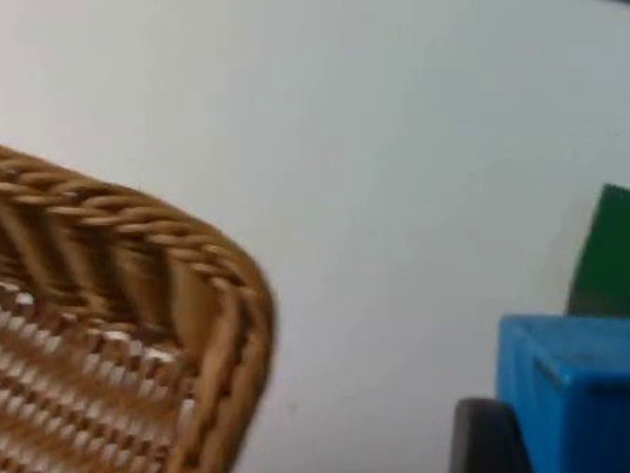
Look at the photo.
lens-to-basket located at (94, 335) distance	41.7 centimetres
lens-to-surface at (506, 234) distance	42.3 centimetres
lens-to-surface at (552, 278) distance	41.0 centimetres
